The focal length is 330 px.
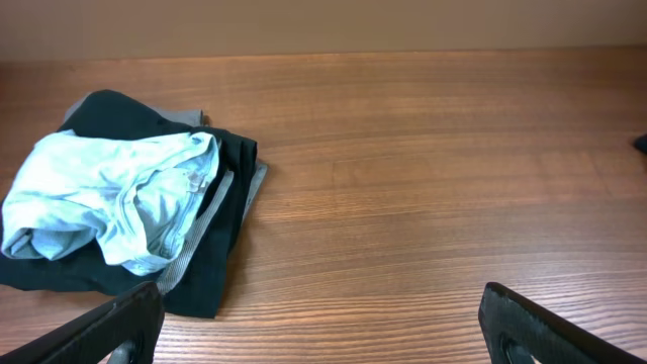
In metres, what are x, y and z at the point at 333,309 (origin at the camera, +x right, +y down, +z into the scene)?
(0.012, 0.171, 0.441)

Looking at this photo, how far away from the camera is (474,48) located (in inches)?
28.42

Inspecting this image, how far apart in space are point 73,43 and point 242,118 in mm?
360

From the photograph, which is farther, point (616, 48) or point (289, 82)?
point (616, 48)

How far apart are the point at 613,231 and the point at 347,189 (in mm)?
433

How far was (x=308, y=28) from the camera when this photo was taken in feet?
2.100

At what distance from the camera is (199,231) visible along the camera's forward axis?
0.411m

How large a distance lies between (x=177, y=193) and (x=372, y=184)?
29.7cm

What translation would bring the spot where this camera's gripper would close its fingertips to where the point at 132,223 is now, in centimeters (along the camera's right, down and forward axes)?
(-19.7, 0.9, 24.1)

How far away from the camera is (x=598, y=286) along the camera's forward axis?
476 millimetres

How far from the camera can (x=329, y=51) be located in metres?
0.692

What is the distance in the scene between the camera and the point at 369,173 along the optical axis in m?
0.552

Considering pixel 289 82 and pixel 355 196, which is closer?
pixel 355 196

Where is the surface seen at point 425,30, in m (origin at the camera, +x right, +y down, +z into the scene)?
(0.207, -0.314, 0.672)

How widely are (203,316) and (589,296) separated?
539 mm

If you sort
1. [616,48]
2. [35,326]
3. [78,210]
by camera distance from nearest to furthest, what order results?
1. [78,210]
2. [35,326]
3. [616,48]

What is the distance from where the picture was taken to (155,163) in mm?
400

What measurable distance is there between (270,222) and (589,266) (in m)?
0.488

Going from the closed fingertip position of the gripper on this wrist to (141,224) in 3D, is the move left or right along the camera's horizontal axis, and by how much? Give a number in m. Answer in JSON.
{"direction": "left", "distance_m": 0.189}

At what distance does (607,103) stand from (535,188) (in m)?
0.300

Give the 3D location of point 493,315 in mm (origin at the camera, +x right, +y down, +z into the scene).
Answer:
(46, 36, 89)

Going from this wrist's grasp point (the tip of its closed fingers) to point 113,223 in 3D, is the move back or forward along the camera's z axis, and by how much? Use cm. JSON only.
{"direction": "forward", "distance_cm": 23.9}

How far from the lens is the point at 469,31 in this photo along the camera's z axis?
684 millimetres

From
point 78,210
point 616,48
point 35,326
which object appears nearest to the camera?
point 78,210

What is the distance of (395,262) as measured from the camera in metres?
0.478

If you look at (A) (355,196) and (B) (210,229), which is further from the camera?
(A) (355,196)

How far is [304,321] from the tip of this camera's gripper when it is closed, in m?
0.369
